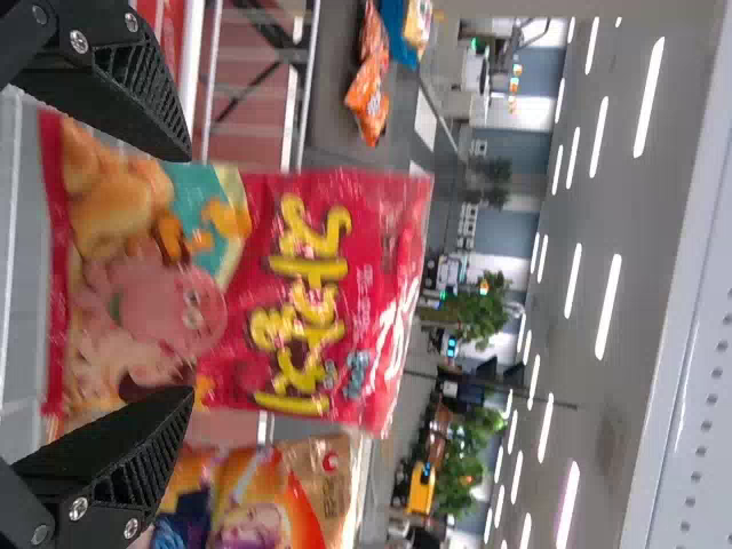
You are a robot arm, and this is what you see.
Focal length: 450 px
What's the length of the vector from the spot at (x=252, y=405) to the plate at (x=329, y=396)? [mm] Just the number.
no plate in view
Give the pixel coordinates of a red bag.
(x=297, y=297)
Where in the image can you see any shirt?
no shirt in view
